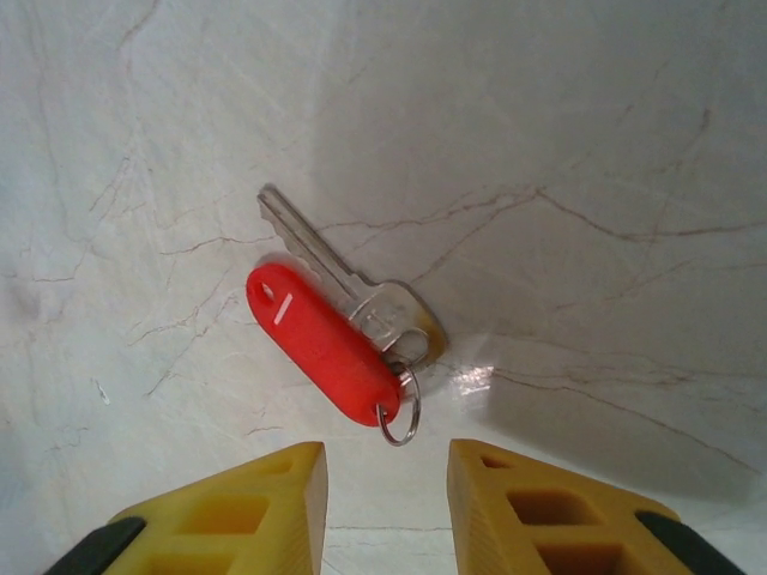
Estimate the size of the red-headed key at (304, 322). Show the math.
Real size: about 4.8 cm
Edge pixels: (254, 270), (393, 417)
Size in pixels = sqrt((393 - 254)^2 + (417 - 270)^2) = 202 px
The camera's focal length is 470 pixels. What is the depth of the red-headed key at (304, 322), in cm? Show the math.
Distance = focal length * real size / size in pixels = 470 * 4.8 / 202 = 11.2 cm
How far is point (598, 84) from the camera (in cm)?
6.7
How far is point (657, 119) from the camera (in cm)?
6.5
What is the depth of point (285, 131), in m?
0.097
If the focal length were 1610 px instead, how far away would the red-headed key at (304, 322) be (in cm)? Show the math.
Distance = focal length * real size / size in pixels = 1610 * 4.8 / 202 = 38.3 cm
